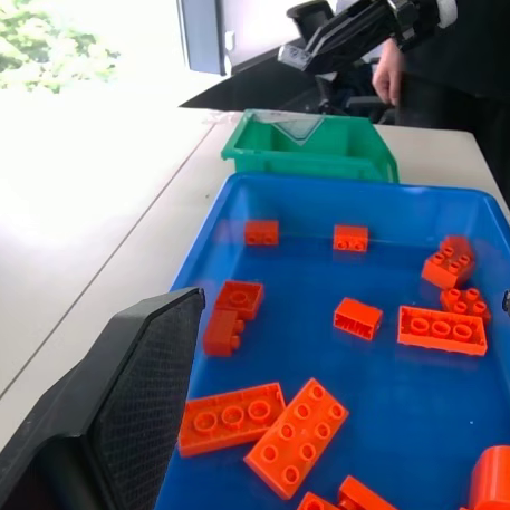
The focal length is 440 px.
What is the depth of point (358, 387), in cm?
28.2
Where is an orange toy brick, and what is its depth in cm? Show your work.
Location: (221, 421)
Endpoints: (224, 394), (235, 444)
Span in the image = sqrt((235 - 224)^2 + (444 - 394)^2) = 51 px
Actual span: about 3.0 cm
Distance from the camera = focal length * actual span / span in the image = 440 * 3.0 / 51 = 25.9 cm
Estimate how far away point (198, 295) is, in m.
0.100
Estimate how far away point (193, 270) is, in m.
0.290
